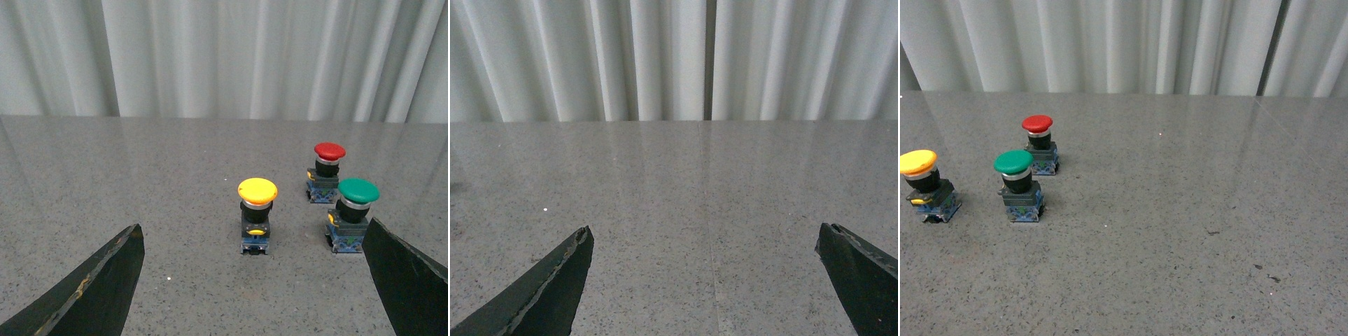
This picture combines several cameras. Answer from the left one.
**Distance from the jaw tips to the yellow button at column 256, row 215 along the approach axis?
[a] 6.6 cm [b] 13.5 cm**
b

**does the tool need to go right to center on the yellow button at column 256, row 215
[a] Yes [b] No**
a

